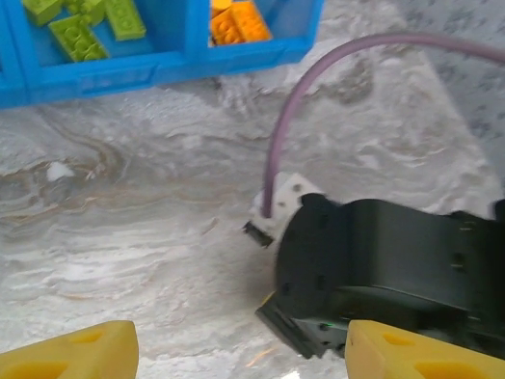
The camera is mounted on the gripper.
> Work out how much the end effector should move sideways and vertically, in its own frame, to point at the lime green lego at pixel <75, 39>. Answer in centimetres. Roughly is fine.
Aligning the claw with the lime green lego at pixel <75, 39> in the gripper's frame takes 16 centimetres left and 6 centimetres up.
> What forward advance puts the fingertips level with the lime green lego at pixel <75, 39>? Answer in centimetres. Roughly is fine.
I'd say 31 centimetres.
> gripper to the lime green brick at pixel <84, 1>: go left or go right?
Left for the lime green brick at pixel <84, 1>.
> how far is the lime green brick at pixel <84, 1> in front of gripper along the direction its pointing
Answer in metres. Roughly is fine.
It's 0.34 metres.
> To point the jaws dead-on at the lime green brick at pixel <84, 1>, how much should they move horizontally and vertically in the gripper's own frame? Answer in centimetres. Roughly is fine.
The gripper should go 15 centimetres left and 9 centimetres up.
